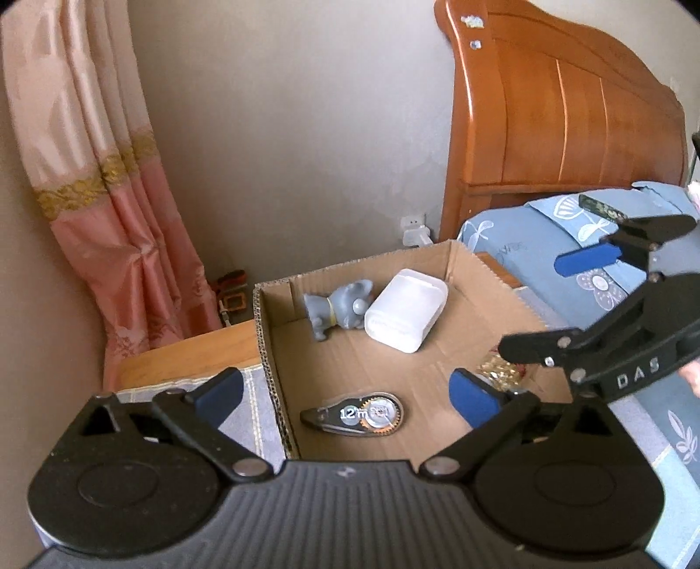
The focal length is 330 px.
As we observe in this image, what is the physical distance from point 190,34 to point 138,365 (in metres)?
0.698

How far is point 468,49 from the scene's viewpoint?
0.568 m

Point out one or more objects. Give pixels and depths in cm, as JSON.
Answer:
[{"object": "jar", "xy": [499, 372], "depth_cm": 25.5}, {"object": "pink curtain", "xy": [110, 175], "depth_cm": 37.3}, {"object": "open cardboard box", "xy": [269, 350], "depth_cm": 28.1}, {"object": "wooden bedside table", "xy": [184, 350], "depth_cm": 35.7}, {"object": "white plastic container", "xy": [407, 315], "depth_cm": 32.1}, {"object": "correction tape dispenser", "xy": [357, 414], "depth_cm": 26.5}]

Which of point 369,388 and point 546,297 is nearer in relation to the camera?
point 369,388

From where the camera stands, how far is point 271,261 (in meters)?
0.947

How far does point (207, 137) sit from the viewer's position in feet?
2.195

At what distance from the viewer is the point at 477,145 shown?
0.675 metres

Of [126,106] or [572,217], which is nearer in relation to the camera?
[126,106]

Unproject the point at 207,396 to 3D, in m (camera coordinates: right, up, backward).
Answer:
(-0.049, -0.035, -0.102)

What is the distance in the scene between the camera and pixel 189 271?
0.656 metres

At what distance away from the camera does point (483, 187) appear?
29.06 inches

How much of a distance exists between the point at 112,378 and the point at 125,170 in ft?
1.302

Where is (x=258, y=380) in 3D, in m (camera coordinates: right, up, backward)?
(-0.092, -0.089, -0.325)

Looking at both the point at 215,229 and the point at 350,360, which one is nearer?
the point at 350,360

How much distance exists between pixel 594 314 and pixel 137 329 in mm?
881

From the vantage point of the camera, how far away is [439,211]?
100.7 cm

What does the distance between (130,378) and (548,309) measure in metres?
0.553

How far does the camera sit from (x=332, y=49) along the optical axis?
0.617m
